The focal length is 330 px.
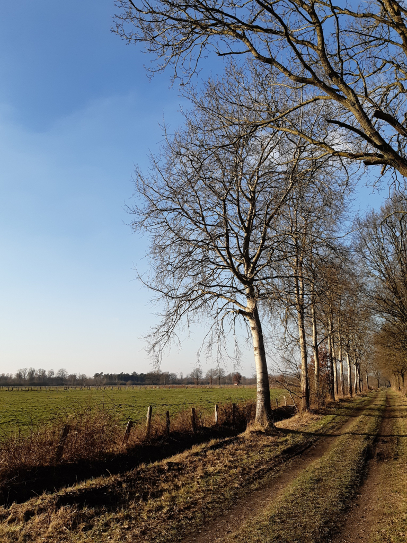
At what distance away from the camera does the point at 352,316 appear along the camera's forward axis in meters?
19.0

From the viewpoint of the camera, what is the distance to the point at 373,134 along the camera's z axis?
17.8 ft

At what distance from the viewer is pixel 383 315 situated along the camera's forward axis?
2289cm

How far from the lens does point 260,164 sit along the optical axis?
1232 centimetres

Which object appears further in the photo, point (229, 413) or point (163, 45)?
point (229, 413)

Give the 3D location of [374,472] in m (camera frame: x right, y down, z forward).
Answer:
(3.82, 4.50, 7.39)

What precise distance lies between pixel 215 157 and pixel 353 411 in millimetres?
16681

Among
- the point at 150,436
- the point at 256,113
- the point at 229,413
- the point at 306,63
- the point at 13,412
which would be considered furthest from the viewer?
the point at 13,412

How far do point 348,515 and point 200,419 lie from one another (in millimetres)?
10241

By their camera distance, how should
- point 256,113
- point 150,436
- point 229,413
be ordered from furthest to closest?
point 229,413, point 150,436, point 256,113

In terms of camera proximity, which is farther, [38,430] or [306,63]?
[38,430]

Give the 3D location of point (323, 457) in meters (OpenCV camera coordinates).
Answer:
(3.09, 4.82, 8.55)

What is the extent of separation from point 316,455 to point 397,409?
15.8 metres

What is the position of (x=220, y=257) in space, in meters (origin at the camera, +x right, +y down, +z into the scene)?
(0.62, -0.53, 12.36)

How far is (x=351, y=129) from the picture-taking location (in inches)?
220

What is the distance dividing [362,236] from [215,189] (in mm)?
14307

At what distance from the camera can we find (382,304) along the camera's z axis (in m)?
22.2

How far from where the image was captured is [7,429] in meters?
17.5

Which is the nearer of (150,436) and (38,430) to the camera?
(38,430)

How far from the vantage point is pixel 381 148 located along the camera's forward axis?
5379mm

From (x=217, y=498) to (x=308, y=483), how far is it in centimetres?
189

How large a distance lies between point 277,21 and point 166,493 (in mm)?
9262

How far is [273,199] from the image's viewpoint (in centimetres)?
1134
